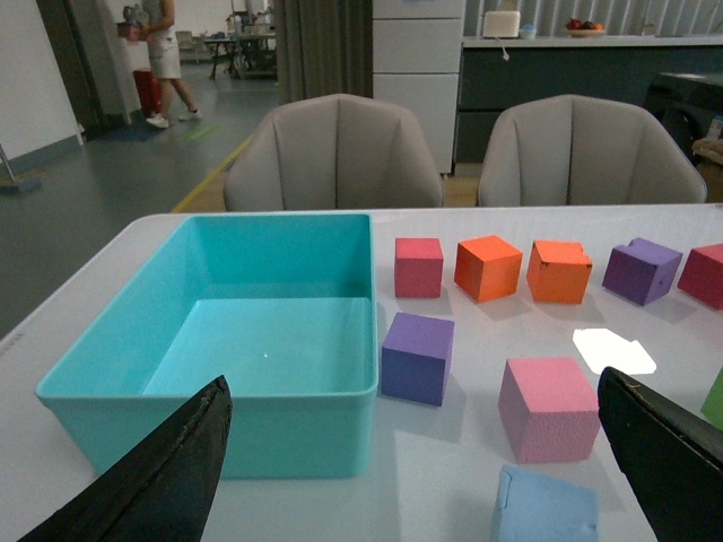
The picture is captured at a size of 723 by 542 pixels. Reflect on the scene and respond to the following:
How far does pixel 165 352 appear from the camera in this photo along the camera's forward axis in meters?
0.50

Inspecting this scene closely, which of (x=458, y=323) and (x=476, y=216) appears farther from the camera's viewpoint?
(x=476, y=216)

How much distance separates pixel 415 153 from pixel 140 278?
683mm

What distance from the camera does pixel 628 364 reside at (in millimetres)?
475

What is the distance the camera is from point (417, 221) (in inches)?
31.58

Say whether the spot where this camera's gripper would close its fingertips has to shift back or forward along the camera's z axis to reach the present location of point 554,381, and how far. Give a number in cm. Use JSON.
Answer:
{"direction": "forward", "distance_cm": 26.1}

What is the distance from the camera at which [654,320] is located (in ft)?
1.77

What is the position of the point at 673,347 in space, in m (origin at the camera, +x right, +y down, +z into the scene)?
(0.348, 0.077, 0.498)

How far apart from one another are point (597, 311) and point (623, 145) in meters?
0.60

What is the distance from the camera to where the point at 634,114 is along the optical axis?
971 mm

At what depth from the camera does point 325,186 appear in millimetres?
1080

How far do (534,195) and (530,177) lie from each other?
1.66 inches

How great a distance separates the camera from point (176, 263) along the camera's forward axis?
53.6 cm

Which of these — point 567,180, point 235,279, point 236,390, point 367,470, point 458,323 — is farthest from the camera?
point 567,180

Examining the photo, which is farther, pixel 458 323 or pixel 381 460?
pixel 458 323

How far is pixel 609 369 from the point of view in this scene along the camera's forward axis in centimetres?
9.9

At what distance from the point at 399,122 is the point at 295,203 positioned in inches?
12.06

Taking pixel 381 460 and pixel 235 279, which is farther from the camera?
pixel 235 279

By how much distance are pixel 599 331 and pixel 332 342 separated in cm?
31.1

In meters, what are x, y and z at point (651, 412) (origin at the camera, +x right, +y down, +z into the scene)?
(0.054, 0.025, 0.083)

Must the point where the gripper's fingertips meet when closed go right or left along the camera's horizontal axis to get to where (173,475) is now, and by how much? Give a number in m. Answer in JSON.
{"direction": "left", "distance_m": 0.040}

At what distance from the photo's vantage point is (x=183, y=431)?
0.262ft

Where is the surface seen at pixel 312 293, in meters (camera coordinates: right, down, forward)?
(-0.065, 0.020, 0.602)

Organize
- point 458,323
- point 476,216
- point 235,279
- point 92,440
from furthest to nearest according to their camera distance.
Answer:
point 476,216, point 235,279, point 458,323, point 92,440

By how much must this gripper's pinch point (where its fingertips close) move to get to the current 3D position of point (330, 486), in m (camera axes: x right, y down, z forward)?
(-0.033, 0.144, 0.255)

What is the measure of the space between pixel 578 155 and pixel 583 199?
9.9 centimetres

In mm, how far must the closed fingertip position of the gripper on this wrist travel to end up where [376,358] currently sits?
226
